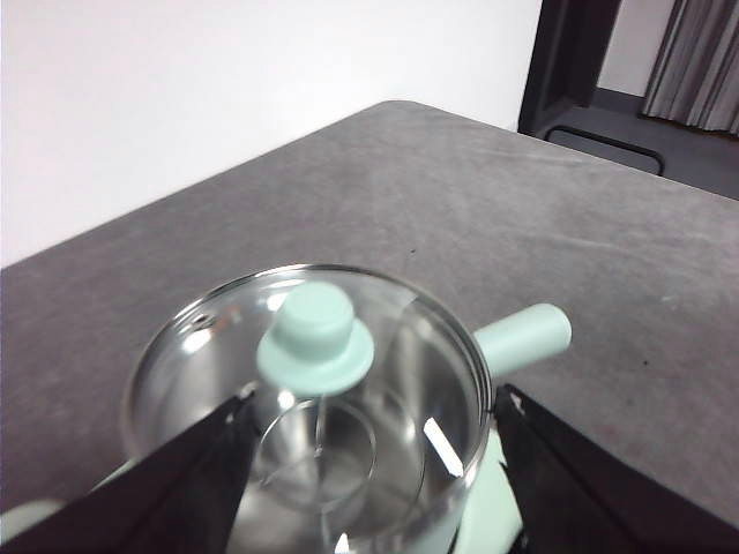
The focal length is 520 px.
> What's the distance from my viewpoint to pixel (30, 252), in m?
0.532 m.
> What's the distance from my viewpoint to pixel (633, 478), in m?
0.080 m.
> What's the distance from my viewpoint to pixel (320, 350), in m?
0.210 m.
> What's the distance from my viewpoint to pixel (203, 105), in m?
0.622 m.
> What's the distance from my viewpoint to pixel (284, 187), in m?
0.656 m.
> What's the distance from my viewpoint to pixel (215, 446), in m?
0.096 m.
